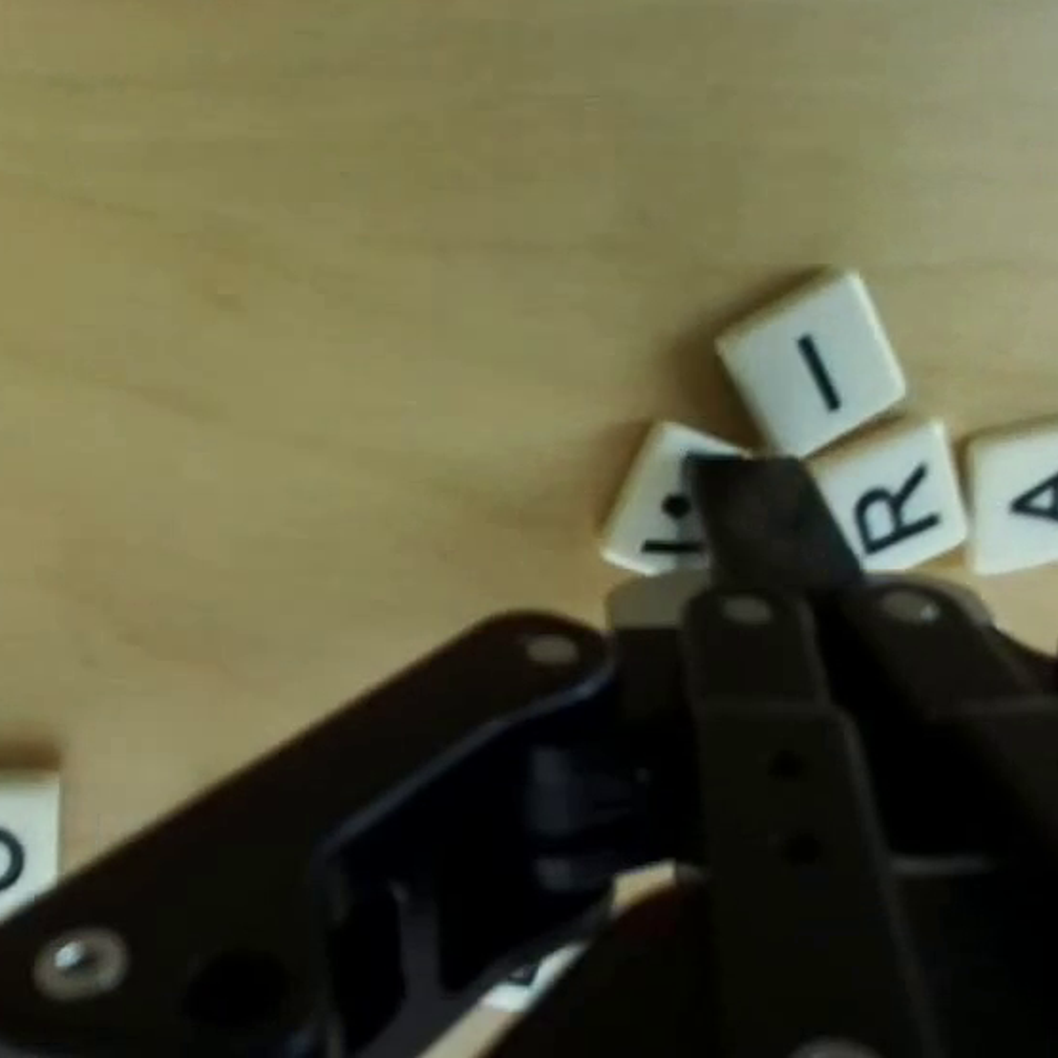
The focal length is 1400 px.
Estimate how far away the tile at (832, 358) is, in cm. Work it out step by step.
Physical span ≈ 1.9 cm
Edge pixels: (747, 402), (883, 332)
Span in pixels = √((883 - 747)² + (402 - 332)²) = 153 px
Distance from the camera = focal length × physical span / span in pixels = 1400 × 1.9 / 153 = 17.4 cm
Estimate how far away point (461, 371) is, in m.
0.16
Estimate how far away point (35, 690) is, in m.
0.16
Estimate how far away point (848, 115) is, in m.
0.16
